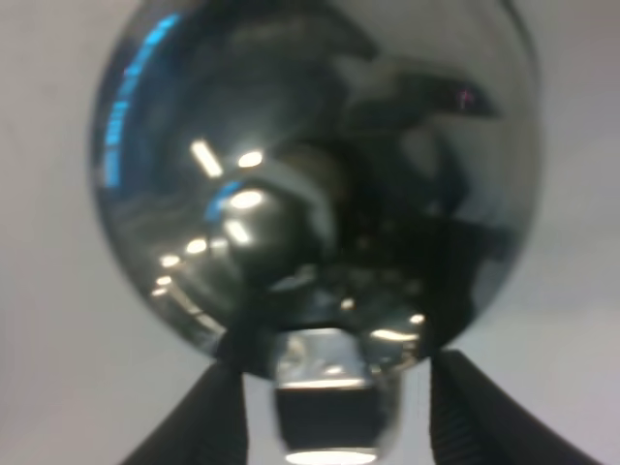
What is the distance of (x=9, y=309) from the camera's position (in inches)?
9.31

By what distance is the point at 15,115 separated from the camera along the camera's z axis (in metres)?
0.206

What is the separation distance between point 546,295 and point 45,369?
0.639 feet

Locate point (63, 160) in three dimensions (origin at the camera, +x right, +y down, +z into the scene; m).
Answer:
(-0.087, -0.026, 0.208)

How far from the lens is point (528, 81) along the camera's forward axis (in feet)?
0.562

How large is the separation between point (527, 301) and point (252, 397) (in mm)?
104

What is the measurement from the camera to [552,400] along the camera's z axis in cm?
20.3

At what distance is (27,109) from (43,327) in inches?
3.39

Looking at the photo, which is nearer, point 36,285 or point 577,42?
point 577,42

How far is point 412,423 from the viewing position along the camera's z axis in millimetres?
216

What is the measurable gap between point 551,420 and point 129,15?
19.4 centimetres

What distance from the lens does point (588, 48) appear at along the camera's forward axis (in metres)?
0.167

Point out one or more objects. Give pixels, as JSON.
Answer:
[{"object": "handle", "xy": [329, 401]}, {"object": "teapot", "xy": [310, 174]}]

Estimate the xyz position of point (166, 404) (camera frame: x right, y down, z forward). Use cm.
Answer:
(-5.8, 6.8, 23.6)

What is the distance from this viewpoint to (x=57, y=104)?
20.1cm

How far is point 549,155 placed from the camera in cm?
17.7

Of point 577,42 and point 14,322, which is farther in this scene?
point 14,322
